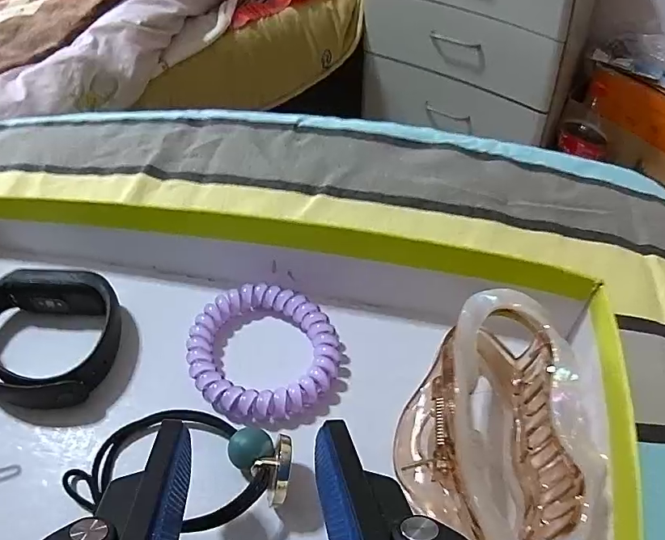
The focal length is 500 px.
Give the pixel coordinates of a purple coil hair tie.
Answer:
(265, 356)

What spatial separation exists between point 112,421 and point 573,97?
1.052m

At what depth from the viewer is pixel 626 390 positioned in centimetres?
12.8

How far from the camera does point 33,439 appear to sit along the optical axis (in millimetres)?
137

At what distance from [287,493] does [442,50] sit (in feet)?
2.873

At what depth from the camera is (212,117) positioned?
0.912 ft

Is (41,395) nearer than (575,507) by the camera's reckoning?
No

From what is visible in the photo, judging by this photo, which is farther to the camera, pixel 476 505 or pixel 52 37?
pixel 52 37

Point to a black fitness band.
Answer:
(47, 335)

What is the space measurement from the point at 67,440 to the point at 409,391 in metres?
0.115

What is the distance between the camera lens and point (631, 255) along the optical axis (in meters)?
0.219

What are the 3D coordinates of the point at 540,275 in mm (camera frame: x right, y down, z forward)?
(73, 1, 164)

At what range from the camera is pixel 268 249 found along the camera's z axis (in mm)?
177

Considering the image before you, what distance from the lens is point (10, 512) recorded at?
0.118 meters

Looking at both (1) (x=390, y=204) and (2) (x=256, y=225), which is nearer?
(2) (x=256, y=225)

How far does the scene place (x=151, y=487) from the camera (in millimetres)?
86

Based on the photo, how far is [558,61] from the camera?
73.1 cm

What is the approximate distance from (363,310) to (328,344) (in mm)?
25

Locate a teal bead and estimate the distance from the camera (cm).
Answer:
(253,446), 13.2 cm

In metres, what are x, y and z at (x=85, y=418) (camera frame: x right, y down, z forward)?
(-0.081, 0.049, 0.145)
